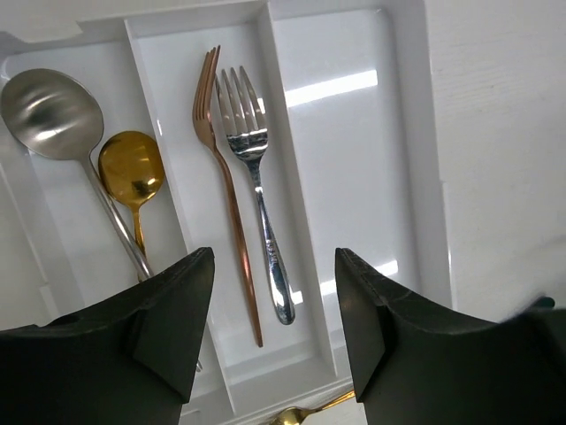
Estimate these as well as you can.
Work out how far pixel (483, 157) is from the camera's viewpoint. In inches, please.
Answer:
About 11.8 in.
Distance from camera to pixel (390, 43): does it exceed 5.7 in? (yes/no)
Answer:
Yes.
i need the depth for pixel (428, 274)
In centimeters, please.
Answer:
About 29.6 cm.
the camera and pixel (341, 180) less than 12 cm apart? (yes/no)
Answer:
No.
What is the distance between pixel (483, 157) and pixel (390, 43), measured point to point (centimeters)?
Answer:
About 12.9 cm.
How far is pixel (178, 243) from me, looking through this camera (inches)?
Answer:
About 9.5 in.
